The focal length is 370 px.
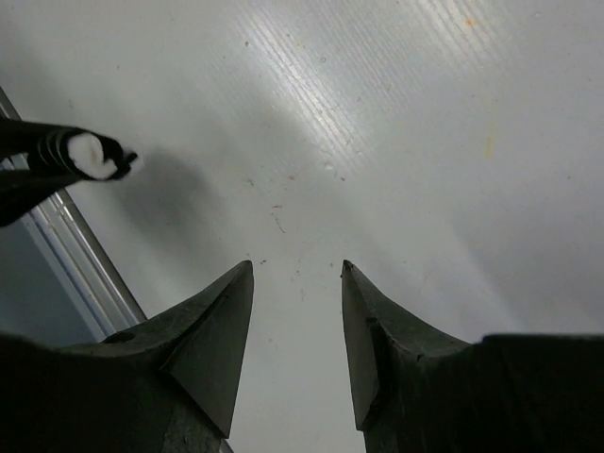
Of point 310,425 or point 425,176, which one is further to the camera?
point 310,425

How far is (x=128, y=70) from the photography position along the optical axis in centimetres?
33.0

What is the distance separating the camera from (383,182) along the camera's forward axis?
0.828 ft

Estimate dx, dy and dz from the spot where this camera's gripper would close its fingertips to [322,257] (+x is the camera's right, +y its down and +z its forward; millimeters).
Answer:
(15, 7, 139)

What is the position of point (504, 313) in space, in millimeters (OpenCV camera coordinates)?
(126, 58, 238)

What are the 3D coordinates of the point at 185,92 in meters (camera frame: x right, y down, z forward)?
(-0.104, -0.111, 0.308)

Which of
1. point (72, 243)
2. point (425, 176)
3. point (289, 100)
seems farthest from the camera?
point (72, 243)

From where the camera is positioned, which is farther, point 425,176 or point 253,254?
point 253,254

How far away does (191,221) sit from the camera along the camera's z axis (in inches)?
13.45

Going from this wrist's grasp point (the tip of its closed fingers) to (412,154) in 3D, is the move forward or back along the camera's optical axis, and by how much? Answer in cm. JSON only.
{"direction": "forward", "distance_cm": 9.0}

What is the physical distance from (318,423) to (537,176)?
27.1cm

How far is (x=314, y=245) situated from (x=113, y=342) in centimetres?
22.1

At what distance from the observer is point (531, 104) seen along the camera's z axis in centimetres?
20.4

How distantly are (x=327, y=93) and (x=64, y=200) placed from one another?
0.344 m

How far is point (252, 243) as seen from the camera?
1.037ft

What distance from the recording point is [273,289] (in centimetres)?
31.8

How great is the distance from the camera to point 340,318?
11.64 inches

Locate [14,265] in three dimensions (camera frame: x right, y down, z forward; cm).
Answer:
(-41.0, 5.7, 50.9)

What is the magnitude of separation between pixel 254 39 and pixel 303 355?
0.842 feet

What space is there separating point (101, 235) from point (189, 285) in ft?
0.423

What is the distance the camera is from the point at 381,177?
0.252 m

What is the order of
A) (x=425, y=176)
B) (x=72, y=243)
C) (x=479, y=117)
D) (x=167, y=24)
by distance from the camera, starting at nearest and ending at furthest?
(x=479, y=117) < (x=425, y=176) < (x=167, y=24) < (x=72, y=243)

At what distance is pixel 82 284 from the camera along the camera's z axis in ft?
1.453

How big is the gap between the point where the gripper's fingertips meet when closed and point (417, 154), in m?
0.132

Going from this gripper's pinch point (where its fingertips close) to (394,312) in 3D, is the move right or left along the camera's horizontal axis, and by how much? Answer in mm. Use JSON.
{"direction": "right", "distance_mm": 27}

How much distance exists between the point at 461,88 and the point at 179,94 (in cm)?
22.2
